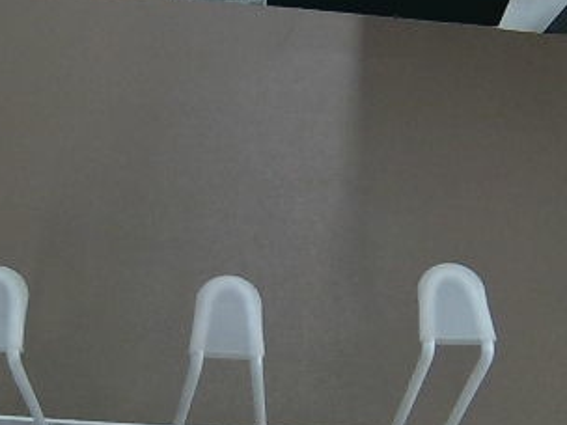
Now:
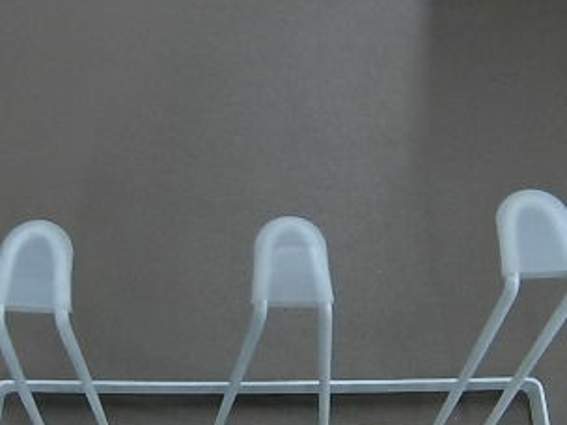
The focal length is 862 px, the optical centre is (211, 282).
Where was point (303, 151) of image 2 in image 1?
[243, 193]
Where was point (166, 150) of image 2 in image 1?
[115, 191]
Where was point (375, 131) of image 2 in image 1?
[310, 174]
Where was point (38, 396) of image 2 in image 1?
out of view
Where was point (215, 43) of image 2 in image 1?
[161, 92]
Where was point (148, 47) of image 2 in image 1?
[98, 95]
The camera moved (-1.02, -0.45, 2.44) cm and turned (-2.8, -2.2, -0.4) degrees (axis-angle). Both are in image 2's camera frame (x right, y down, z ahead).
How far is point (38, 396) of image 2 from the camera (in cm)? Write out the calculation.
Same point in image 1: out of view, so can't triangulate
Estimated depth ~ 36.6 cm
